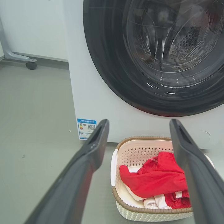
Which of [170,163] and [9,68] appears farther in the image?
[9,68]

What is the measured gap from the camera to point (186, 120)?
527 mm

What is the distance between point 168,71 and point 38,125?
0.621 m

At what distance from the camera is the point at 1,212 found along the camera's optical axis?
18.53 inches

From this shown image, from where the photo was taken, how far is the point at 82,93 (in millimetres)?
522

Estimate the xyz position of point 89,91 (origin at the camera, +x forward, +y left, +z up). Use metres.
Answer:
(0.514, 0.071, 0.065)

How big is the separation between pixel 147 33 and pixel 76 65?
0.223 metres

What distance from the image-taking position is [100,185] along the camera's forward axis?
53.7 centimetres

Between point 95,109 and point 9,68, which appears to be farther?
point 9,68

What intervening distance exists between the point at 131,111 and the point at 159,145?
0.514 ft

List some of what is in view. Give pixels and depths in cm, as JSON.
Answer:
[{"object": "basket", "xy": [136, 152], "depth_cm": 53.8}]

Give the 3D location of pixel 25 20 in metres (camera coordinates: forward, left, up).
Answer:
(1.108, 0.565, 0.606)

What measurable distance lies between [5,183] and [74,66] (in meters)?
0.446

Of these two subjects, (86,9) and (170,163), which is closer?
(86,9)

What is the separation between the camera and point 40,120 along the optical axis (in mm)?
787

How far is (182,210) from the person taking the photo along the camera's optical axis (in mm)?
330

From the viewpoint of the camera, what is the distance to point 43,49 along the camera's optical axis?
1217 mm

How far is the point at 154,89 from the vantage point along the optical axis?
1.502 feet
